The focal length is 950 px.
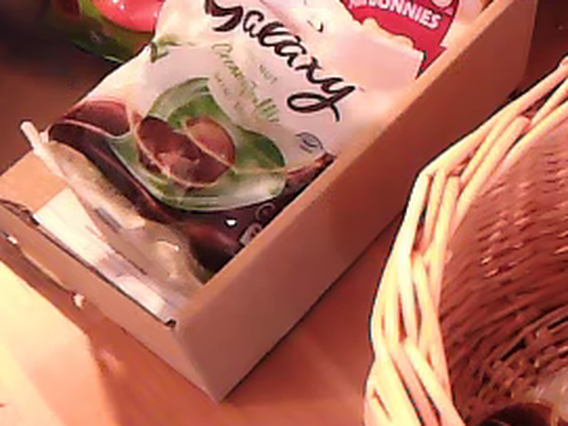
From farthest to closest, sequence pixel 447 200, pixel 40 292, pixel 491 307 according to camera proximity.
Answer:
pixel 40 292
pixel 491 307
pixel 447 200

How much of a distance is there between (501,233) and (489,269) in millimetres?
17

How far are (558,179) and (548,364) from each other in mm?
79

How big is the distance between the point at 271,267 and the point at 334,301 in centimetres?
6.3

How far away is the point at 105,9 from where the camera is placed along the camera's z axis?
43.7cm

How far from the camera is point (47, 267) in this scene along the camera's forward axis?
1.327 feet

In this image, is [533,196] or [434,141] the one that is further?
[434,141]

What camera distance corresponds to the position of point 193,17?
38.7 centimetres

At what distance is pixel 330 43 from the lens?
37.7 cm

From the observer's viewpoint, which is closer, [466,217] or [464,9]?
[466,217]

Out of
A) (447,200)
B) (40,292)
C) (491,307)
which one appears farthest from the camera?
(40,292)

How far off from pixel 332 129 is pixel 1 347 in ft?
0.523

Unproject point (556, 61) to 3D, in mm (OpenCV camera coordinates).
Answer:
(125, -70, 433)

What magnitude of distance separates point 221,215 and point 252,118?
0.039 m

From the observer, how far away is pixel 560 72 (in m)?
0.275

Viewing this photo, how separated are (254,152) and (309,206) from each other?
58 mm

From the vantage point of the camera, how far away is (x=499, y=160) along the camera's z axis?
0.872ft

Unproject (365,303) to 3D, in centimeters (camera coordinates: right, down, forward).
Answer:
(3.3, 3.6, 38.3)

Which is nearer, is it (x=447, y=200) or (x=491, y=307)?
(x=447, y=200)

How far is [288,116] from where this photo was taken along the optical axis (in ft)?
1.234

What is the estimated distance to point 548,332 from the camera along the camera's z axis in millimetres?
343

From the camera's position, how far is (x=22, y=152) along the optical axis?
0.444m

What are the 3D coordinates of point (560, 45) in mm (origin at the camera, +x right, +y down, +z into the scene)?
(128, -78, 438)
